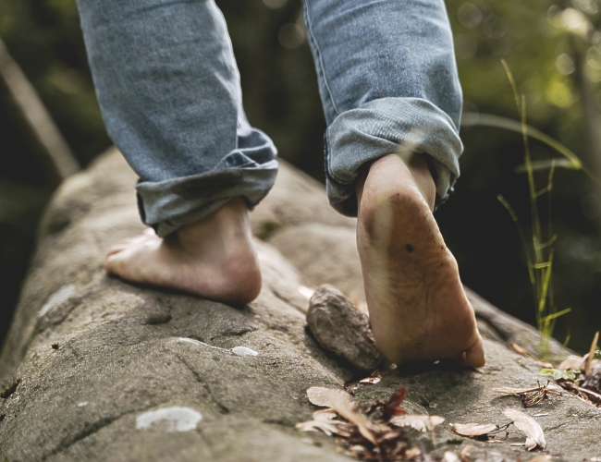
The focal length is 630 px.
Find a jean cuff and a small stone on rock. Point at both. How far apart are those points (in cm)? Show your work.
Jean cuff: at (201, 194), depth ≈ 70.1 cm
Small stone on rock: at (342, 328), depth ≈ 68.4 cm
Gap across the image ≈ 21.4 cm
Depth gap = 70.1 - 68.4 = 1.7 cm
Total distance = √(gap across the image² + depth gap²) = √(21.4² + 1.7²) = 21.5 cm
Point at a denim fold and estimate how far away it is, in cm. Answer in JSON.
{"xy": [387, 139], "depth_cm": 60.0}
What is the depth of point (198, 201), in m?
0.704
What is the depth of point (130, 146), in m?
0.723
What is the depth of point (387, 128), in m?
0.601
